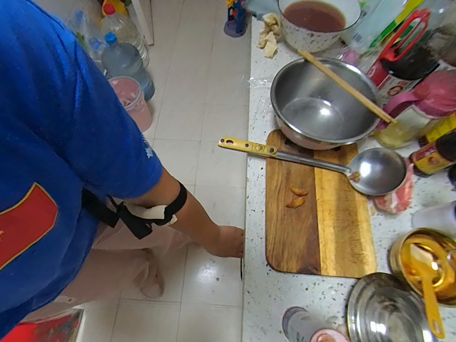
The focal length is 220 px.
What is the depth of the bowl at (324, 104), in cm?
46.6
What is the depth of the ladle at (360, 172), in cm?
44.2
